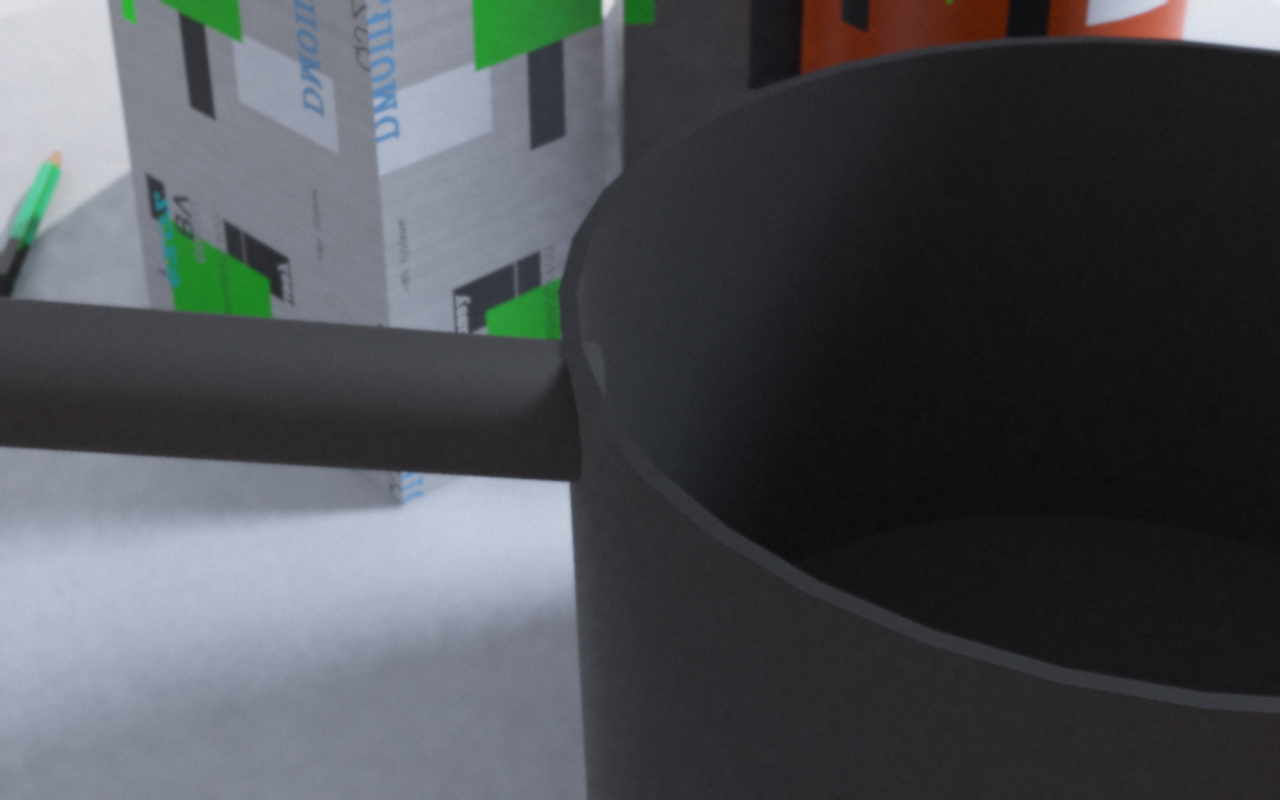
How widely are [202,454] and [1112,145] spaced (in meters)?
0.204

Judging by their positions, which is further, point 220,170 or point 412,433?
point 220,170

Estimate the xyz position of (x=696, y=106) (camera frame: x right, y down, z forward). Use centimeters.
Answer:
(1.5, -7.7, 58.2)

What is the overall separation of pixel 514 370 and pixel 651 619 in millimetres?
43

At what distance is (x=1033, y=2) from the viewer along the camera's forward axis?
47.3 cm

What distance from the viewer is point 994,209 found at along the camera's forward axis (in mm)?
450

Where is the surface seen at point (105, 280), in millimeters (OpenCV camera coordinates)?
(-140, -31, 585)

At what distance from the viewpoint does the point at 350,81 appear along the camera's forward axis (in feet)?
1.470

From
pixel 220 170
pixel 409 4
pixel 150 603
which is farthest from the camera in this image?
pixel 220 170

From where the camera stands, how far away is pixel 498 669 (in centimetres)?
45.3

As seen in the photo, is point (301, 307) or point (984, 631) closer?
point (984, 631)

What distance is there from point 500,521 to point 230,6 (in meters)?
0.126

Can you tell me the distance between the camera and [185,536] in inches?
19.33

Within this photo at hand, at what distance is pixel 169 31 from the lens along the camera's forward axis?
0.494 metres

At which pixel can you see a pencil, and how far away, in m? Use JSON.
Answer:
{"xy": [28, 222], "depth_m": 0.598}

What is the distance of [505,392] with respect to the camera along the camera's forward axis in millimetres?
331

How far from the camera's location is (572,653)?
45.7 centimetres

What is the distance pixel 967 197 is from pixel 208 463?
18.7 cm
